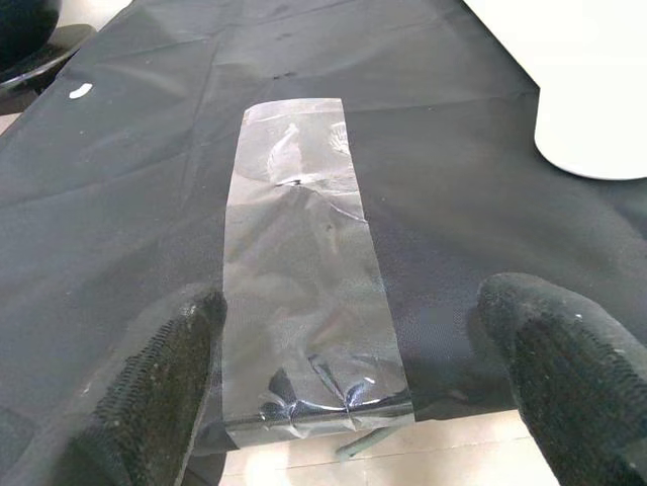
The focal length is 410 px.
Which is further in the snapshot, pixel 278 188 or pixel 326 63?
pixel 326 63

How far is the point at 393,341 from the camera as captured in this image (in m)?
0.134

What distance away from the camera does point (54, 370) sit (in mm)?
158

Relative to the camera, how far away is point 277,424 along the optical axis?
0.123 metres

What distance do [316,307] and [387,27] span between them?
25.8 cm

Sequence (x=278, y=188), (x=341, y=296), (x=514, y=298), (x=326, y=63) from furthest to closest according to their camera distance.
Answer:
(x=326, y=63)
(x=278, y=188)
(x=341, y=296)
(x=514, y=298)

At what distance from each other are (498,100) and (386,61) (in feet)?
0.300

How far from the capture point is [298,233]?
0.562 ft

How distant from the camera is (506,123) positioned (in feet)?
0.667

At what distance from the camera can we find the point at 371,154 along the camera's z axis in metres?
0.207

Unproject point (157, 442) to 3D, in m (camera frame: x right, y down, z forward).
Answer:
(-0.027, 0.032, 0.066)

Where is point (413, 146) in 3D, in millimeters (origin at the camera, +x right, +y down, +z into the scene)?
(46, -49, 206)

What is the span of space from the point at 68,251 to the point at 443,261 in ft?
0.601

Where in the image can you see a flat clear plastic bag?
(304, 285)

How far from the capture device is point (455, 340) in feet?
0.425

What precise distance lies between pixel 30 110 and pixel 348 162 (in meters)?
0.304

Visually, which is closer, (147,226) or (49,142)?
(147,226)

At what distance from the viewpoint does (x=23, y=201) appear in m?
0.248
